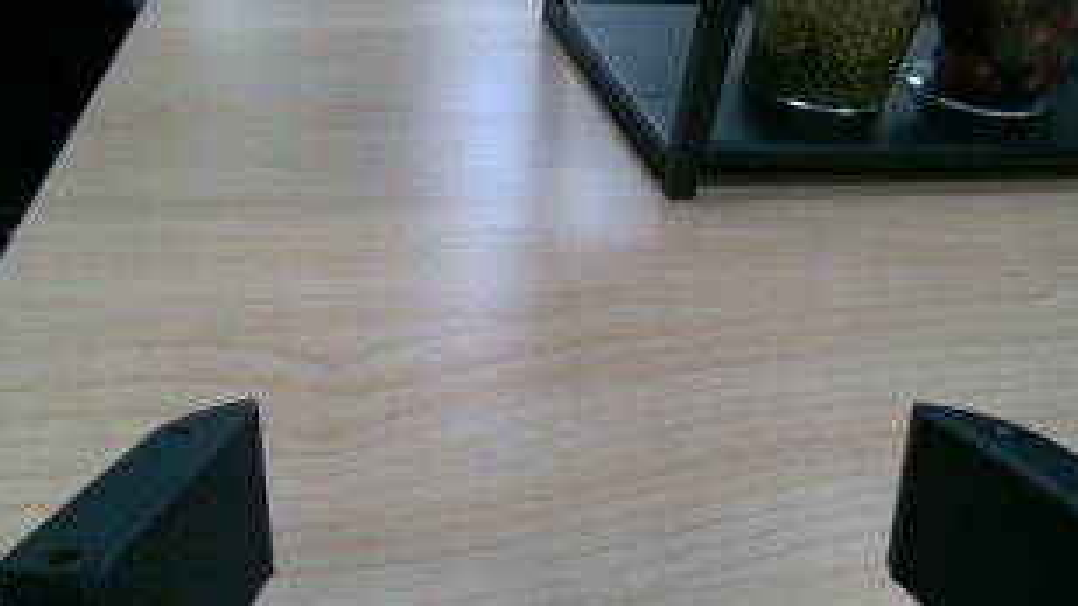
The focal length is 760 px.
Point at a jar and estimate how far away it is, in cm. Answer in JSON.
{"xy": [834, 15], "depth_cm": 28.6}
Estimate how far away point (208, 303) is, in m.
0.20
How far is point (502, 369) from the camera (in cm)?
19.0
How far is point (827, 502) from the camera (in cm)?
16.5
